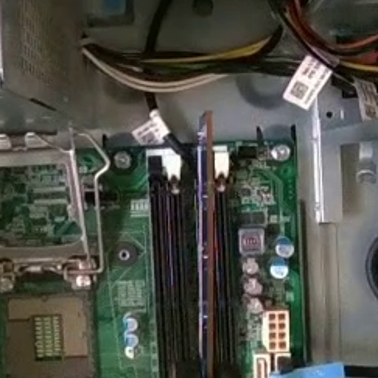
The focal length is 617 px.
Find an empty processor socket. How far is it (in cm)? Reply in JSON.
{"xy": [44, 333], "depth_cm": 28.4}
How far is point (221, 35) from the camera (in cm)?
28.7
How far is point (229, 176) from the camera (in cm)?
27.7
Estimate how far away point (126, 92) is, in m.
0.29
